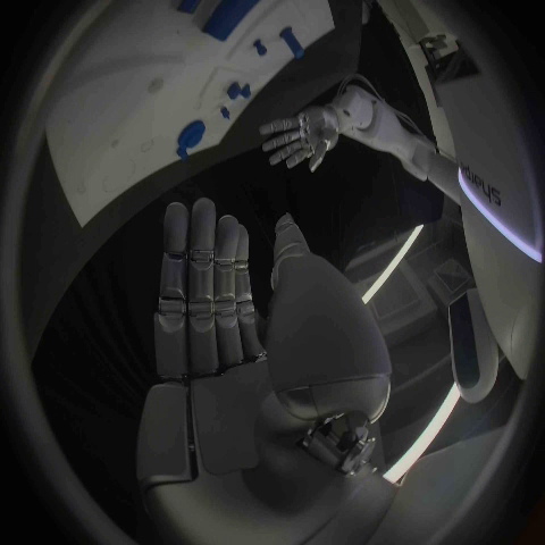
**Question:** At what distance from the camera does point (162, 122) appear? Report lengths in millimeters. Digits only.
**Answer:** 169

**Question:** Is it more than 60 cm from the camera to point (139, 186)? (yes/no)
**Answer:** No

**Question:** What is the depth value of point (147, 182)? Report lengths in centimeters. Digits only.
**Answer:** 28

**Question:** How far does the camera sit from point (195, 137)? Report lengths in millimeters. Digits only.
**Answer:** 263

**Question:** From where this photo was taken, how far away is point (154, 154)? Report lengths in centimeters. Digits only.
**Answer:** 23

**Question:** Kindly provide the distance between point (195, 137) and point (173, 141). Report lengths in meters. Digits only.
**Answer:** 0.05

